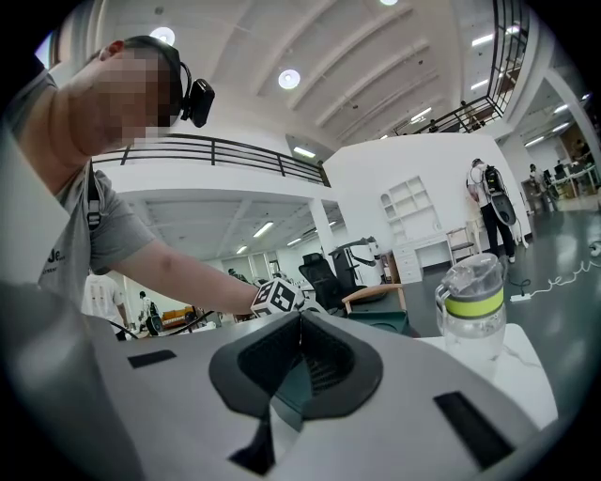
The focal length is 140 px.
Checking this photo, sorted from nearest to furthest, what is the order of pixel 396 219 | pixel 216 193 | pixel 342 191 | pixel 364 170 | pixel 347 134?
1. pixel 216 193
2. pixel 396 219
3. pixel 364 170
4. pixel 342 191
5. pixel 347 134

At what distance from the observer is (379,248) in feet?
9.72

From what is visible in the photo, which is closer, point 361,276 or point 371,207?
point 361,276

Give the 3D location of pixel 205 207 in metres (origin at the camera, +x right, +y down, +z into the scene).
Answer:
(-1.966, -0.706, 2.514)

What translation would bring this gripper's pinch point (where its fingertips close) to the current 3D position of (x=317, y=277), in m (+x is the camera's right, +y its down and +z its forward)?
(0.228, 0.450, 1.853)

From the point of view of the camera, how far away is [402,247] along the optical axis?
7.371ft

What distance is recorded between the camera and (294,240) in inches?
249.80

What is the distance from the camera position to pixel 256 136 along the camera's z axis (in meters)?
2.98

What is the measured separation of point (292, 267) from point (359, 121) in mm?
7326

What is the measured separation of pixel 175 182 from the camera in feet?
4.88

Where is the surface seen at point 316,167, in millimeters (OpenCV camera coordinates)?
(441, -2224, 3956)

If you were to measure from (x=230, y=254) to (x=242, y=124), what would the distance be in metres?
5.10

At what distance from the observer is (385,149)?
258.5cm

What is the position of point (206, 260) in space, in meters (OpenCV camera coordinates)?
(-4.324, 0.845, 5.666)

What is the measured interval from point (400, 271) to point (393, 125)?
705.8cm

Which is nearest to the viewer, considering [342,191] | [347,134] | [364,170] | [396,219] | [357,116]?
[396,219]

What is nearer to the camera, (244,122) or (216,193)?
(216,193)

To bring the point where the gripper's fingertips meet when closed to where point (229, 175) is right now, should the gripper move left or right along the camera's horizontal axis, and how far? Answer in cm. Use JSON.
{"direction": "left", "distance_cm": 116.8}

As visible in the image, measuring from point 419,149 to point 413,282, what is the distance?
2.62 metres

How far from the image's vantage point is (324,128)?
16.757 feet

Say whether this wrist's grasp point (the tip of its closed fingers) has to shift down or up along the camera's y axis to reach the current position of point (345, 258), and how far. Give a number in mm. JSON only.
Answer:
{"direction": "down", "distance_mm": 232}

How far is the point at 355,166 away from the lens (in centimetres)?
319.0

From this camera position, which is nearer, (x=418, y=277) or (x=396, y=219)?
(x=418, y=277)

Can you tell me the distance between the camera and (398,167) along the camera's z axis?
8.044 ft

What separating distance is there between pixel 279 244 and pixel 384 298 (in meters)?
5.15

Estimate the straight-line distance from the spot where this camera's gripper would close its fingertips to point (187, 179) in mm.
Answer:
2399

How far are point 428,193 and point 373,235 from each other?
1461 millimetres
